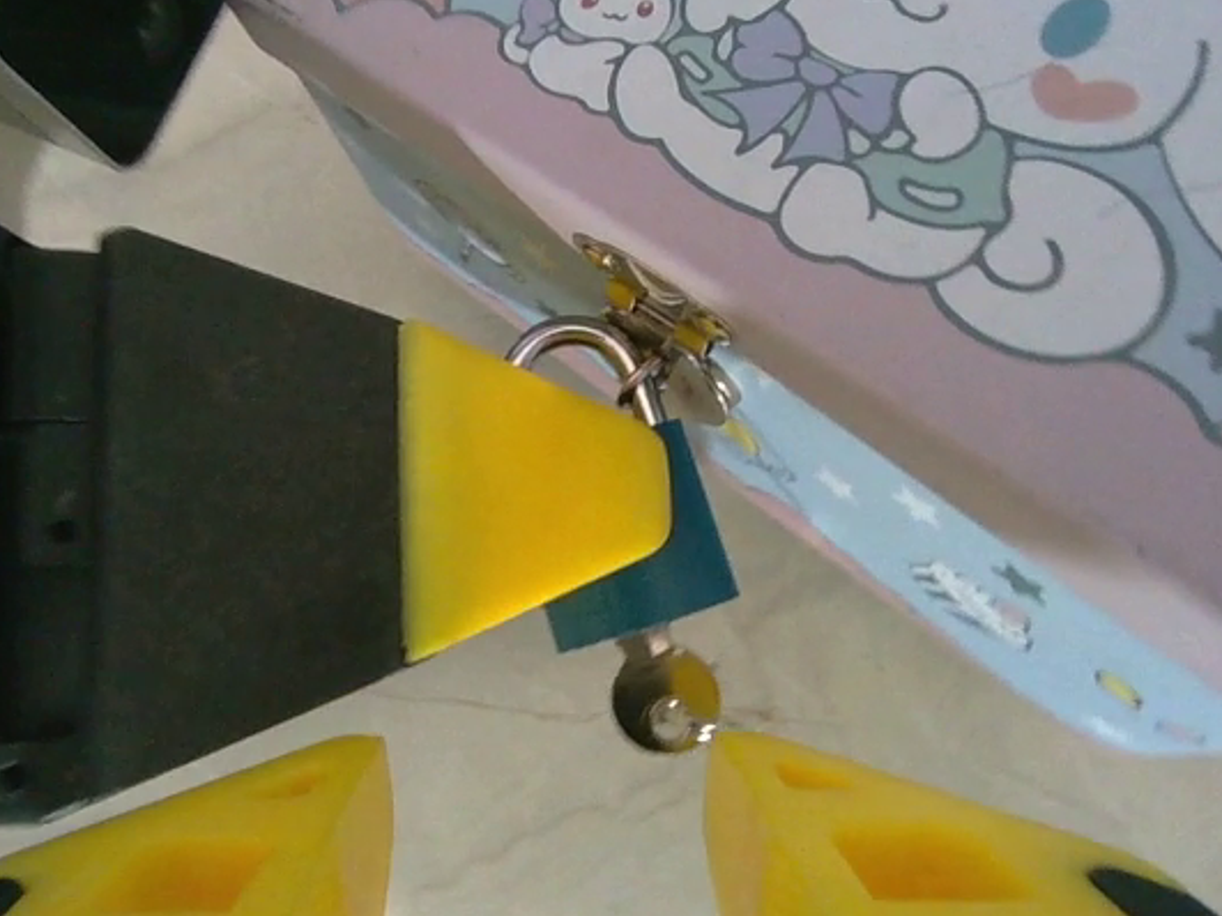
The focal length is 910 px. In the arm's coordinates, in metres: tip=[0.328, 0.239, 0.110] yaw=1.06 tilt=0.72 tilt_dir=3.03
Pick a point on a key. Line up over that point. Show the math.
Key: at (659, 693)
Going straight down, the gripper lands at: (610, 747)
Gap right in the image ≈ 0.006 m
Gap up in the image ≈ 0.007 m
Image right, in the arm's axes = (cos(yaw), sin(yaw)) = (cos(1.06), sin(1.06)) = (0.489, 0.872)
Image up, in the arm's axes = (-sin(yaw), cos(yaw)) = (-0.872, 0.489)
Move = gap right × image right + gap up × image up = 0.006 × (0.489, 0.872) + 0.007 × (-0.872, 0.489) = (-0.003, 0.009) m
New position = tip + move = (0.328, 0.239) + (-0.003, 0.009) = (0.325, 0.248) m
Distance to move = √((-0.003)² + 0.009²) = 0.009 m
Lined up to begin with (within 0.02 m)? 0.009 < 0.02, so yes
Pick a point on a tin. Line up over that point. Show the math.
Tin: at (912, 116)
Going straight down, the gripper lands at: (610, 747)
Gap right in the image ≈ 0.040 m
Gap up in the image ≈ 0.065 m
Image right, in the arm's axes = (cos(yaw), sin(yaw)) = (cos(1.06), sin(1.06)) = (0.489, 0.872)
Image up, in the arm's axes = (-sin(yaw), cos(yaw)) = (-0.872, 0.489)
Move = gap right × image right + gap up × image up = 0.040 × (0.489, 0.872) + 0.065 × (-0.872, 0.489) = (-0.037, 0.067) m
New position = tip + move = (0.328, 0.239) + (-0.037, 0.067) = (0.291, 0.306) m
Distance to move = √((-0.037)² + 0.067²) = 0.077 m
Lined up to begin with (within 0.02 m)? 0.077 ≥ 0.02, so no
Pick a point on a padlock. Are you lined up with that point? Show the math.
Padlock: at (691, 569)
Going straight down, the gripper lands at: (610, 747)
Gap right in the image ≈ 0.011 m
Gap up in the image ≈ 0.022 m
Image right, in the arm's axes = (cos(yaw), sin(yaw)) = (cos(1.06), sin(1.06)) = (0.489, 0.872)
Image up, in the arm's axes = (-sin(yaw), cos(yaw)) = (-0.872, 0.489)
Move = gap right × image right + gap up × image up = 0.011 × (0.489, 0.872) + 0.022 × (-0.872, 0.489) = (-0.014, 0.020) m
New position = tip + move = (0.328, 0.239) + (-0.014, 0.020) = (0.314, 0.259) m
Distance to move = √((-0.014)² + 0.020²) = 0.024 m
Lined up (within 0.02 m)? 0.024 ≥ 0.02, so no
